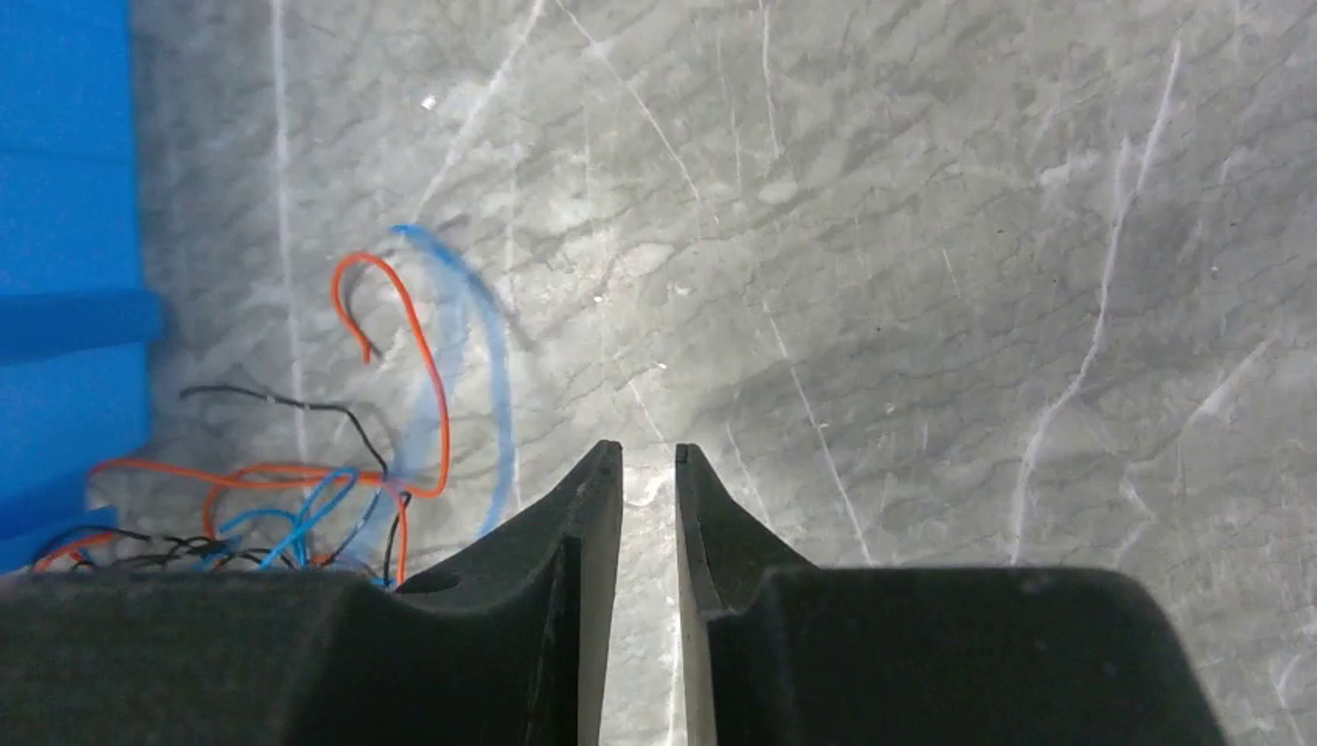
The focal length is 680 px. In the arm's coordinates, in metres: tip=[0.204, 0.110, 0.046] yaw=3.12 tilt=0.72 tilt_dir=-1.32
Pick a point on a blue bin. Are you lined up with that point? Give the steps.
Blue bin: at (79, 311)
Spot straight below the gripper: (685, 409)
Error right in the image ~ -0.171 m
Error up in the image ~ 0.027 m
Image right, in the arm's axes = (cos(yaw), sin(yaw)) = (cos(3.12), sin(3.12)) = (-1.000, 0.022)
Image up, in the arm's axes = (-sin(yaw), cos(yaw)) = (-0.022, -1.000)
Move = error right * image right + error up * image up = -0.171 * (-1.000, 0.022) + 0.027 * (-0.022, -1.000) = (0.170, -0.031) m
Target = tip + move = (0.204, 0.110) + (0.170, -0.031) = (0.374, 0.079) m
Distance to move = sqrt(0.170**2 + (-0.031)**2) = 0.173 m
Lined up (within 0.02 m)? 0.173 >= 0.02, so no
